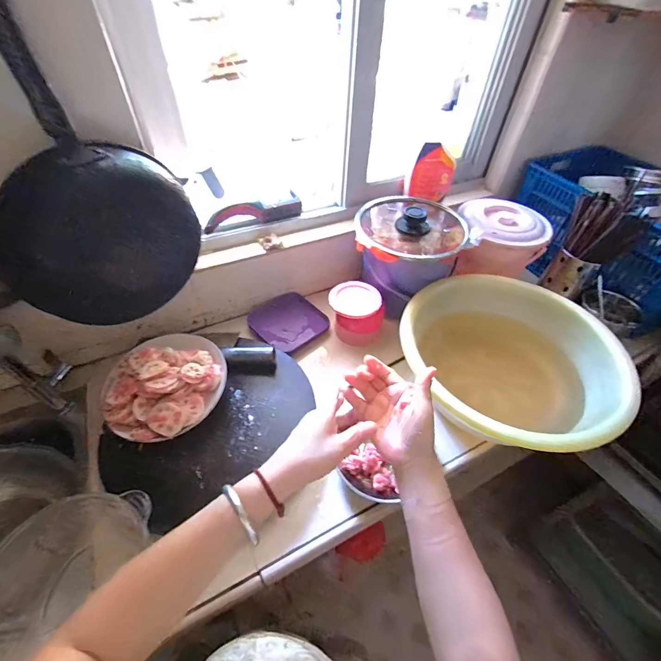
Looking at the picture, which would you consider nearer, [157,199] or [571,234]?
[157,199]

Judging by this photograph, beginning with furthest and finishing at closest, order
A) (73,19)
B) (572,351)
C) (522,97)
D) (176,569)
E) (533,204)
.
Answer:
1. (533,204)
2. (522,97)
3. (572,351)
4. (73,19)
5. (176,569)

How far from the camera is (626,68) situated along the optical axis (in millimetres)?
887

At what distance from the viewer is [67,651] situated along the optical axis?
9.67 inches

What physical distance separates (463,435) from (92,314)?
641 mm

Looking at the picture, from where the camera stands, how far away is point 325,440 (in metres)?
0.356

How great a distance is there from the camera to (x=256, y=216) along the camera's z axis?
2.407ft

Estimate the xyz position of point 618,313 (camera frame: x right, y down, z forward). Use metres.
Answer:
(0.620, -0.036, 0.732)

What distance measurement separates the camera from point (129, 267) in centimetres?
52.4

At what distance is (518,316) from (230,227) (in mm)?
609

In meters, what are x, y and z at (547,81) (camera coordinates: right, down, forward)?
(0.654, -0.750, 1.022)

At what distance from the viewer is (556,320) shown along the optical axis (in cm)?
62.7

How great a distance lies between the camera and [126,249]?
0.506 meters

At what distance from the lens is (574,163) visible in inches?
34.67

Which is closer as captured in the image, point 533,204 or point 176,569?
point 176,569

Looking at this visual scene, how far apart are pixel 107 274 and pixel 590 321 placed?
2.605 ft

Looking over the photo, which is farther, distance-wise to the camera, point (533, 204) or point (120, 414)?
point (533, 204)

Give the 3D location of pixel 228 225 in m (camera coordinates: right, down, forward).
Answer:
(-0.211, -0.219, 0.707)

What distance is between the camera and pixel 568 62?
3.193ft

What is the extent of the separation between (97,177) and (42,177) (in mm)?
54

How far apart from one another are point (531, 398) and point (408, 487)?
0.402 meters

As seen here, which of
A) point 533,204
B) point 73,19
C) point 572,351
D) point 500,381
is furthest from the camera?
point 533,204

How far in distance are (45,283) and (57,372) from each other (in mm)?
225
